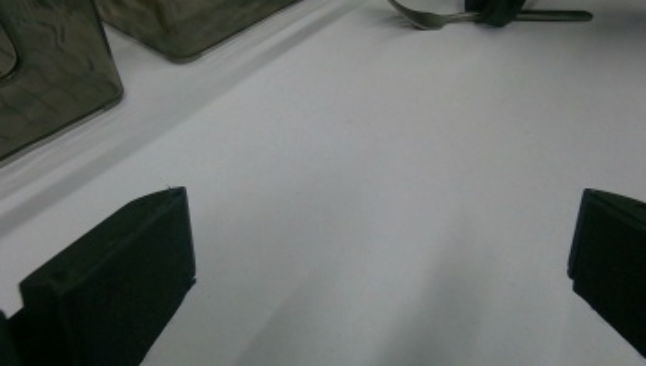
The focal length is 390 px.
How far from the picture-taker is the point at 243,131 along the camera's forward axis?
0.602 feet

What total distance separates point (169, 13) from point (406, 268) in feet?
0.527

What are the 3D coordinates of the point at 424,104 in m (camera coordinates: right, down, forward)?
(0.055, -0.042, 0.207)

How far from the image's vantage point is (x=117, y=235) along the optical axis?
68 millimetres

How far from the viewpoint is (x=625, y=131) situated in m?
0.207

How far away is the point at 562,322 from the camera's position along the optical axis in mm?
136

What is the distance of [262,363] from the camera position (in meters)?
0.121

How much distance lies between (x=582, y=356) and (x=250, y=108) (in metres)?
0.170

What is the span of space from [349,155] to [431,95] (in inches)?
2.70

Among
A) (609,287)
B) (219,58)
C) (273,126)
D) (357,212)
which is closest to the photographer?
(609,287)

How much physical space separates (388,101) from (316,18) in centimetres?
8.9

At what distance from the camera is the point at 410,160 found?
18.0 cm

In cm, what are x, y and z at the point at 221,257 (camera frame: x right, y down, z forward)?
(-3.6, 2.7, 14.3)

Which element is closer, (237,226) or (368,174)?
(237,226)

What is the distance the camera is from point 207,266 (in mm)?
140

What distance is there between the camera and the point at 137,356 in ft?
0.230

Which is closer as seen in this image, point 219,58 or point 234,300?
point 234,300

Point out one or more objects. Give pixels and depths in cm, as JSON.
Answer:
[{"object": "fork", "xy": [433, 20], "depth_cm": 26.3}]
